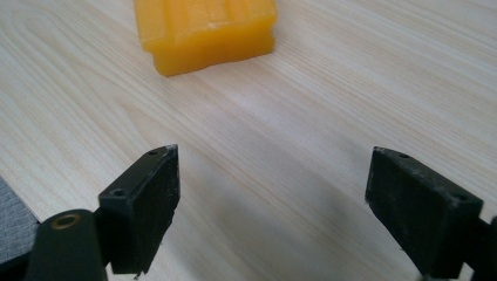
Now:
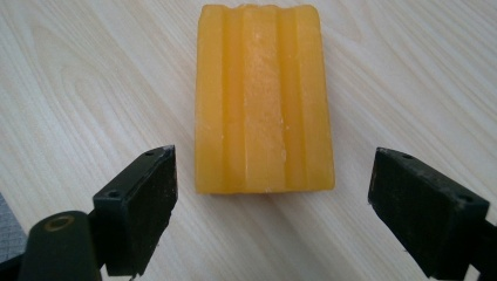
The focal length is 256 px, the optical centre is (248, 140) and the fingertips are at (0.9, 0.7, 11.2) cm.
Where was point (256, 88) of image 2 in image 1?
out of view
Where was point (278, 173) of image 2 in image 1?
[220, 12]
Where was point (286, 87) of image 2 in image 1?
out of view
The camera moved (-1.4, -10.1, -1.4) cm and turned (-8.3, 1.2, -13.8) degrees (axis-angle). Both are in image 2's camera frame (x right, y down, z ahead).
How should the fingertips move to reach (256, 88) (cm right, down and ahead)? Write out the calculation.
In image 1: out of view, so can't triangulate
Estimated depth ≈ 13.8 cm
Right of the camera = (x − centre x) × depth / focal length = (256 − 248) × 13.8 / 256 = 0.4 cm
Down from the camera = (y − centre y) × depth / focal length = (88 − 140) × 13.8 / 256 = -2.8 cm
From the fingertips = (right, down, depth) − fingertips = (0.4, -2.8, 13.8) − (0.9, 0.7, 11.2) = (-0.5, -3.5, 2.6) cm
Between the fingers? no
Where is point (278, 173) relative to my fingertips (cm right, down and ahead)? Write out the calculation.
In image 1: (220, 12)
Lens distortion: small
With the camera's turn undone = (220, 12) rotated by (8.3, -1.2, 13.8) degrees = (251, -42)
Disparity in y = -42 − 173 = -215 px
Pixels from centre = -42 − 140 = -182 px
Depth = (focal length × move down − pixels from centre × move ahead) / disparity = (256 × (-10.1) − (-182) × (-1.4)) / (-215) = (-2585.6 − 254.8) / (-215) = -2840.4 / (-215) = 13.2 cm
Right of the camera = (x − centre x) × depth / focal length = (278 − 248) × 13.2 / 256 = 1.5 cm
Down from the camera = (y − centre y) × depth / focal length = (173 − 140) × 13.2 / 256 = 1.7 cm
From the fingertips = (right, down, depth) − fingertips = (1.5, 1.7, 13.2) − (0.9, 0.7, 11.2) = (0.6, 1.0, 2.0) cm
Between the fingers? no
